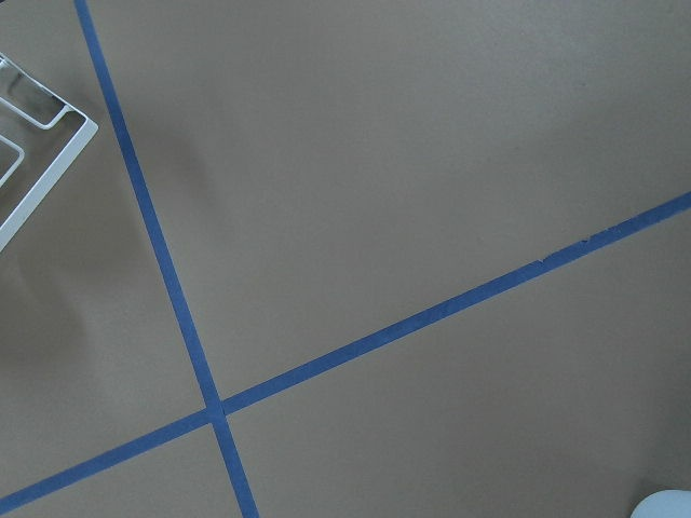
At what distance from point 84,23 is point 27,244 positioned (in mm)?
193

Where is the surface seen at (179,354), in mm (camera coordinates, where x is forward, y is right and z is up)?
(343, -113, -63)

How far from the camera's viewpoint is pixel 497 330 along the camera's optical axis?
32.1cm

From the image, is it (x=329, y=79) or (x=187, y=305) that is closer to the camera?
(x=187, y=305)

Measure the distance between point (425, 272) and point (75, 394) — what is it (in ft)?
0.834

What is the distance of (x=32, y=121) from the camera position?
0.381 m

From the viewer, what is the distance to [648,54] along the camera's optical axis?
1.158 feet

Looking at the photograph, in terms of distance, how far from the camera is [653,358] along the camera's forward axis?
0.306m

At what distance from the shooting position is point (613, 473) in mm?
295

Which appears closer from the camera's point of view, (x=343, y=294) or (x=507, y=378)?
(x=507, y=378)

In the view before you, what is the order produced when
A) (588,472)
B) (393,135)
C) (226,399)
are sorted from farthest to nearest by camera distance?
(393,135) > (226,399) > (588,472)

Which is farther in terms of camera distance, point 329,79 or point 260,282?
point 329,79

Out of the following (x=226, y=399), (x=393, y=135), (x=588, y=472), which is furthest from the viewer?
(x=393, y=135)

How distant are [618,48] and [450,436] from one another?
0.295 meters

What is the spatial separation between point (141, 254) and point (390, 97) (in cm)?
21.4

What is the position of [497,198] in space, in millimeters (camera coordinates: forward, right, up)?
(342, 103, 44)

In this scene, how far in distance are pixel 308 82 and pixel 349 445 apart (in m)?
0.261

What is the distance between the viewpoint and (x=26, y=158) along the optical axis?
0.390m

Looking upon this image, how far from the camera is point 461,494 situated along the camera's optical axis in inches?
11.88

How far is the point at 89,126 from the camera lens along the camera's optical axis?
1.264 ft

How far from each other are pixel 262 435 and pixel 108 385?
4.49 inches

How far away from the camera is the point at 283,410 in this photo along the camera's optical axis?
0.326m

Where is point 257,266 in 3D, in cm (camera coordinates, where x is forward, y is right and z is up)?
(35.1, -6.2, -0.3)
